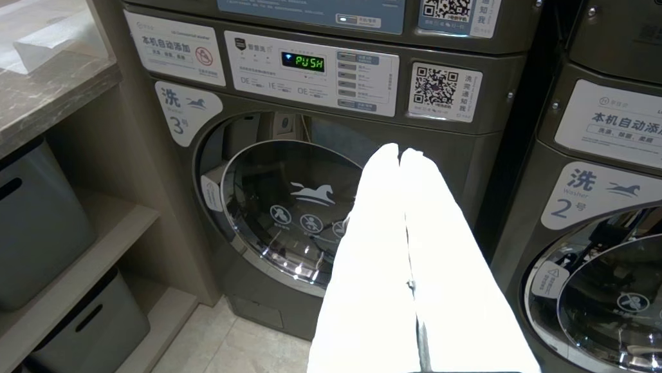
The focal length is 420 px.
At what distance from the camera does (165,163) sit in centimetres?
98.1

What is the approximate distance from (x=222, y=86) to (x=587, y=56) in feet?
1.84

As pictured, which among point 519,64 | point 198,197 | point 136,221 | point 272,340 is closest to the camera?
point 519,64

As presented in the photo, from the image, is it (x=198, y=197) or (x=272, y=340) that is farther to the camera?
(x=272, y=340)

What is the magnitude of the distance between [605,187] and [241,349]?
107.9cm

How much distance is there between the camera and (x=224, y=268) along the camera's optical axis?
3.854 ft

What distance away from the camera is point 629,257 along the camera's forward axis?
2.274ft

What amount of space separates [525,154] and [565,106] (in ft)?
0.41

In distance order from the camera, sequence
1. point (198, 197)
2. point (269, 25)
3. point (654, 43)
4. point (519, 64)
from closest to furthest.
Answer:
point (654, 43)
point (519, 64)
point (269, 25)
point (198, 197)

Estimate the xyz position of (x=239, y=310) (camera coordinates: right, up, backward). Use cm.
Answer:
(-28.2, -38.2, -132.3)

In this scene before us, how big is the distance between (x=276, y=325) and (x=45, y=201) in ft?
2.28

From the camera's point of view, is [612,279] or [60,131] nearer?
[612,279]

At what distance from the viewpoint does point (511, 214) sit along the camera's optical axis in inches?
29.47

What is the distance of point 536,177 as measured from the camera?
666 millimetres

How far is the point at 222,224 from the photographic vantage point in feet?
3.38

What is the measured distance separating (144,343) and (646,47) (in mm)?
1363

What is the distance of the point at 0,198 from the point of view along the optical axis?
2.643 feet

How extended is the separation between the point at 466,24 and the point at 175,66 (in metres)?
0.49

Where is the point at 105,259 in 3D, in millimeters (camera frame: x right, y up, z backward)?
(-532, -174, -1033)

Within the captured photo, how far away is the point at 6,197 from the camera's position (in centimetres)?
81.5

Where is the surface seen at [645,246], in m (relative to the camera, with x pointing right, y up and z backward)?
(0.524, -0.100, -0.666)

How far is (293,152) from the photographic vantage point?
812 mm

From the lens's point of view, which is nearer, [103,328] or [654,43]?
[654,43]
